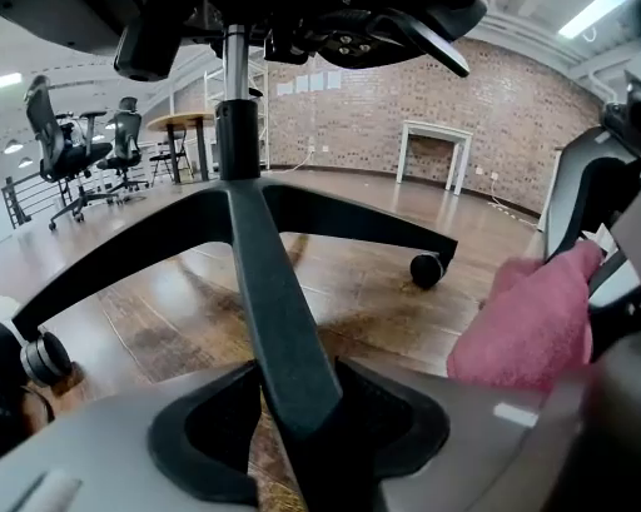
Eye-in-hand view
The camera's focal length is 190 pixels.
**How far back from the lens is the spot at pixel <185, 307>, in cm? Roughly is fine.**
24 cm

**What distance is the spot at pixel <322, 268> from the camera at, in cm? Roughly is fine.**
36 cm

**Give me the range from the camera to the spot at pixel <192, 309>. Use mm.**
235 mm

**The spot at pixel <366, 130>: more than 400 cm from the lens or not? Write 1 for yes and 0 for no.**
0

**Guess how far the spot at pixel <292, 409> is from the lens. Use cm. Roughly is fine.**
7 cm

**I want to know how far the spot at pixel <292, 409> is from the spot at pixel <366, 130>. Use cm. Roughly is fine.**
335 cm

